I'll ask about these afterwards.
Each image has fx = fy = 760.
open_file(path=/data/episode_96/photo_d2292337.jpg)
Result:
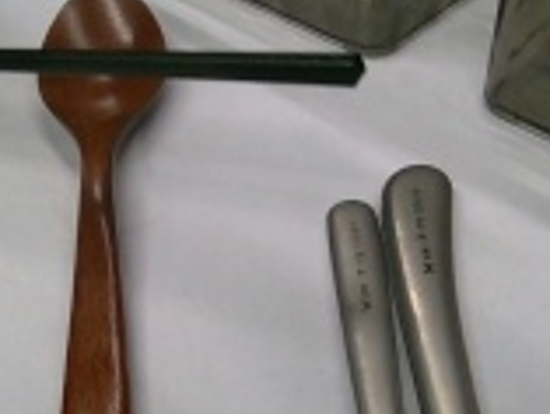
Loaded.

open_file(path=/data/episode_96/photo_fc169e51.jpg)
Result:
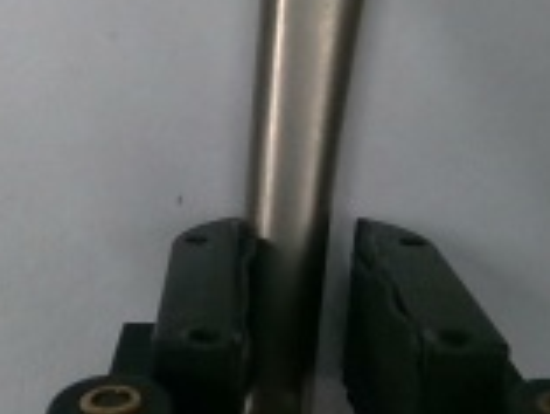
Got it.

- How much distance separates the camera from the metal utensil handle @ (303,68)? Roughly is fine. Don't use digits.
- Four inches.
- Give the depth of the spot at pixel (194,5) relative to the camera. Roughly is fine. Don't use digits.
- Four inches.
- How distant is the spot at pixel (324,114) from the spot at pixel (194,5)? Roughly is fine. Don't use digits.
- One inch.
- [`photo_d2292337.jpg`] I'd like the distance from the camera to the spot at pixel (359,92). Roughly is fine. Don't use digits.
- Nine inches.
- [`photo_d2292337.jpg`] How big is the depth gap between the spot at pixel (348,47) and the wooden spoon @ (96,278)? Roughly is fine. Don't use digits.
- Three inches.
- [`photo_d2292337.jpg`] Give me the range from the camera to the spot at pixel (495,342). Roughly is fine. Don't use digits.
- Seven inches.
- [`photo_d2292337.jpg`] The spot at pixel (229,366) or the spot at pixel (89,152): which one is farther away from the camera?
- The spot at pixel (89,152).
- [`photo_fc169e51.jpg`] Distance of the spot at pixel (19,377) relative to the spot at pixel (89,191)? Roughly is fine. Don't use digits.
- One inch.
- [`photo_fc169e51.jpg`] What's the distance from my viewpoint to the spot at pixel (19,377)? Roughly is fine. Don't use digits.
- Four inches.
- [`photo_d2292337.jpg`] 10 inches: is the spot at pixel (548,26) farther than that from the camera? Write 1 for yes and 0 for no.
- 0
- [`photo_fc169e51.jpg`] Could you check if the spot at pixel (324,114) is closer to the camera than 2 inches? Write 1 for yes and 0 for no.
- 0
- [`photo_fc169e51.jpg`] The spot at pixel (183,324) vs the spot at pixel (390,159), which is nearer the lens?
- The spot at pixel (183,324).
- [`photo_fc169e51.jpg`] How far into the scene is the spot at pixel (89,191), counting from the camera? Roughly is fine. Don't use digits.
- Four inches.
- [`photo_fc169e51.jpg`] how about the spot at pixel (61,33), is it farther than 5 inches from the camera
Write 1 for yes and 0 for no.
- 0
